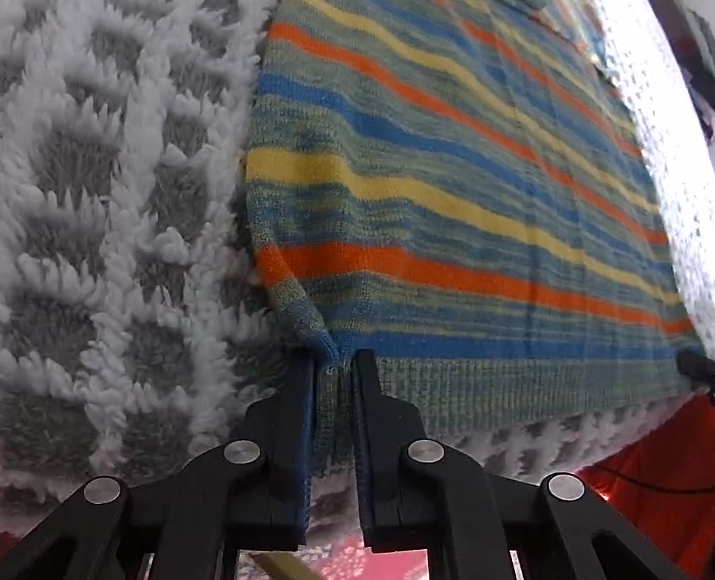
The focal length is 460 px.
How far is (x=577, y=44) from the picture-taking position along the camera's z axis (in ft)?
1.085

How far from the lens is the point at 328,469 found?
123 mm

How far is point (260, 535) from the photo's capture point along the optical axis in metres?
0.068

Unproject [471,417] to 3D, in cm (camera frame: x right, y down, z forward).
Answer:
(4.2, 4.7, 15.7)

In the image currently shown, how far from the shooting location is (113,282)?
0.095m

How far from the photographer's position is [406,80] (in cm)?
17.0

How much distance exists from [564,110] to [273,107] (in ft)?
0.724

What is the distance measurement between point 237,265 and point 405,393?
65 millimetres

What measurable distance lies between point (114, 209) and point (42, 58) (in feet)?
0.165

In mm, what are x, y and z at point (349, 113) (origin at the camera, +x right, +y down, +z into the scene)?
(-2, -61, 148)

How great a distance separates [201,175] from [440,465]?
3.66 inches

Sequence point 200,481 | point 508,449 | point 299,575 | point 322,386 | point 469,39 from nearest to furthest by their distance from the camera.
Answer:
point 200,481 → point 322,386 → point 508,449 → point 469,39 → point 299,575

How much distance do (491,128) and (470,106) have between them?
1.5 centimetres

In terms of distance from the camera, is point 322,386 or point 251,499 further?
point 322,386

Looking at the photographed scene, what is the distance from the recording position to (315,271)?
0.419 ft

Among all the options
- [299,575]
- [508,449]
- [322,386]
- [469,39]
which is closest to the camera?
[322,386]

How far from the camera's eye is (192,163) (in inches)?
4.50

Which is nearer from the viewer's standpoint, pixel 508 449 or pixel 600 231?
pixel 508 449

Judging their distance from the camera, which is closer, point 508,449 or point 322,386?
point 322,386

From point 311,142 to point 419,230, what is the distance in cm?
4.7

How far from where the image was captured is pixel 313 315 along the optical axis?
0.121 meters

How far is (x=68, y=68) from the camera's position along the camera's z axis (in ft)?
0.308

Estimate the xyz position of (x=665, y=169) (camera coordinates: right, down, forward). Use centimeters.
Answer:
(36.5, -13.0, 43.1)
